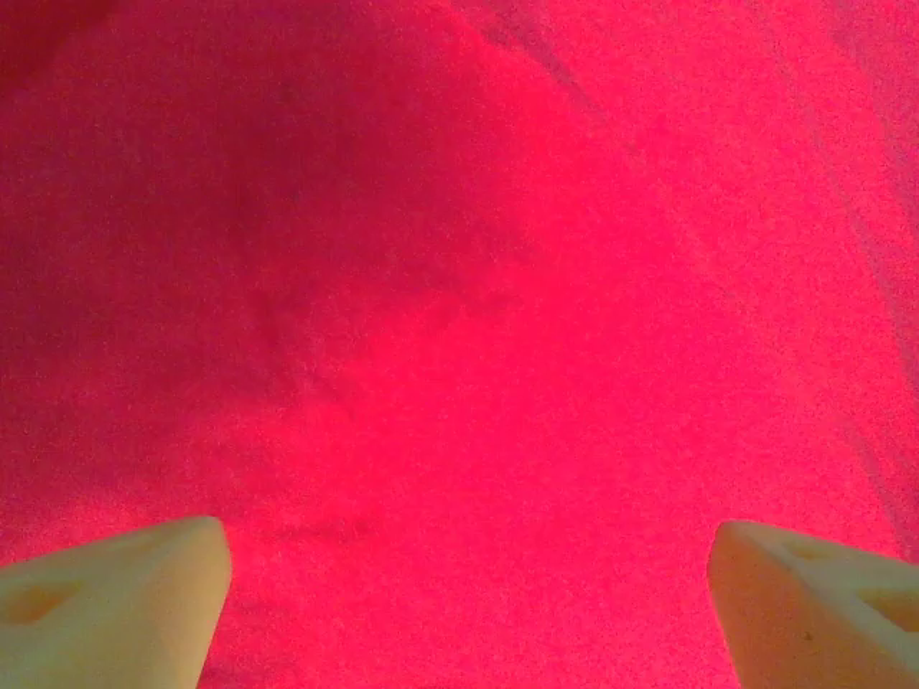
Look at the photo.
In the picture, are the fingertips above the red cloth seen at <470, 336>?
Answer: no
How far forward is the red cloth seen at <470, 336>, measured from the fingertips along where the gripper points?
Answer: 10 cm
